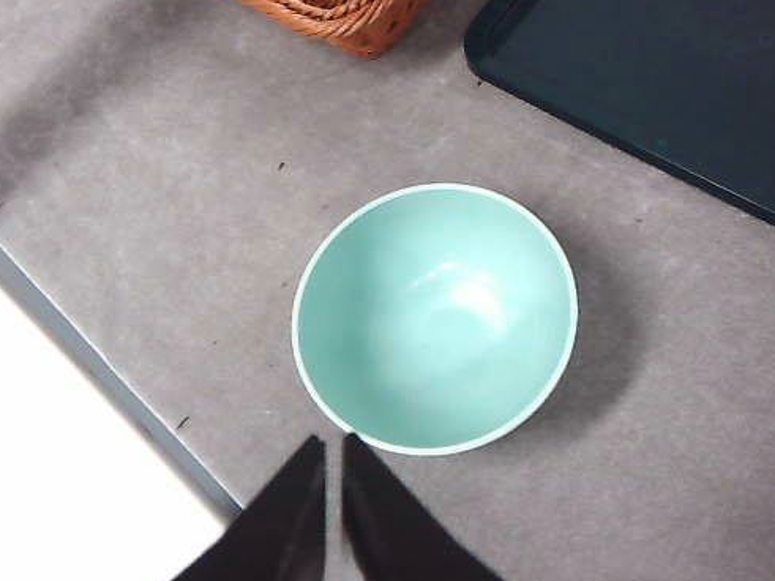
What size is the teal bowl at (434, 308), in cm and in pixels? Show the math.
Real span ≈ 12.5 cm
Edge pixels: (292, 318), (576, 318)
Span in pixels = 576 - 292 = 284 px
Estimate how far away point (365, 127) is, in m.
0.411
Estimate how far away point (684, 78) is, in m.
0.352
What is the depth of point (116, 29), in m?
0.521
